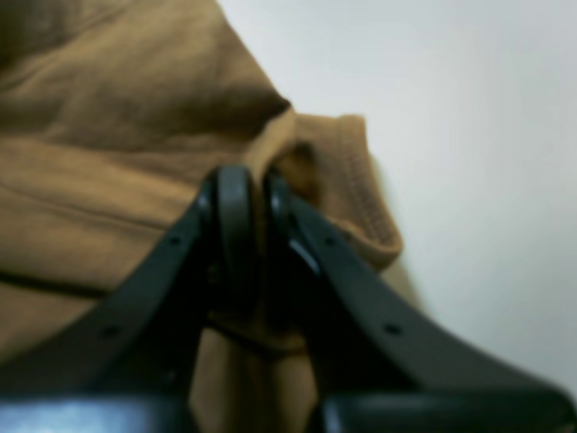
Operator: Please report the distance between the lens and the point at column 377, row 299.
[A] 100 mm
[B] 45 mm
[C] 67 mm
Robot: [C] 67 mm
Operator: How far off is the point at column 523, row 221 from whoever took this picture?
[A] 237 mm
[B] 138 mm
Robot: [B] 138 mm
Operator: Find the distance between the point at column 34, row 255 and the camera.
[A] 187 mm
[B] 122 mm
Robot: [B] 122 mm
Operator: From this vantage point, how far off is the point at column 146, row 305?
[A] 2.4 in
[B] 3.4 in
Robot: [A] 2.4 in
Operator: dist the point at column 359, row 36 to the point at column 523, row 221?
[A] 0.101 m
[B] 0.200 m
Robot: [A] 0.101 m
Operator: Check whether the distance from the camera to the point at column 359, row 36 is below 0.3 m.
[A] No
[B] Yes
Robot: [B] Yes
